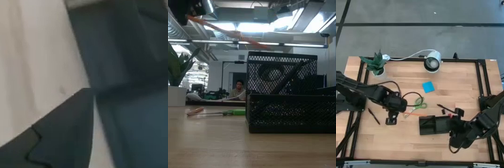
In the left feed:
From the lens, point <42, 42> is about 34 cm away.
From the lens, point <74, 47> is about 33 cm away.
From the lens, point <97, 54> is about 32 cm away.
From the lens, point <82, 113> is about 8 cm away.
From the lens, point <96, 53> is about 32 cm away.
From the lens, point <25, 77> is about 33 cm away.
